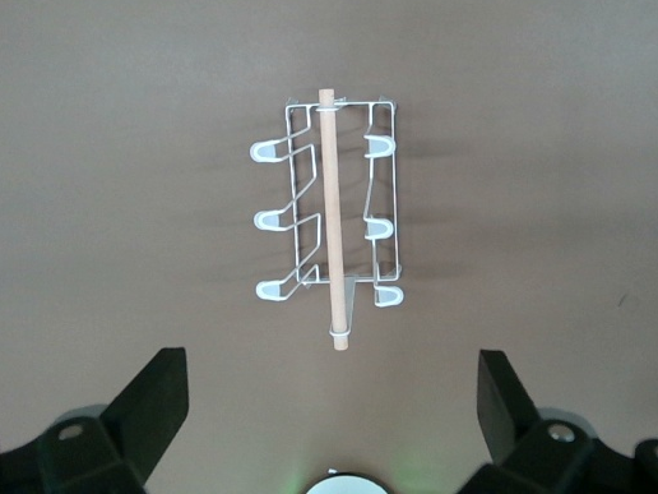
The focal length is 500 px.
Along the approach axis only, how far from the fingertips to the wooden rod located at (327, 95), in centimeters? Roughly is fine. It's 29 centimeters.
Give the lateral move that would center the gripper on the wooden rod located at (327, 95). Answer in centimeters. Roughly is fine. I'd say 2 centimeters left.
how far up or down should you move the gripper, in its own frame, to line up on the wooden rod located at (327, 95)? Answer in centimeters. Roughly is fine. Shift 12 centimeters up.
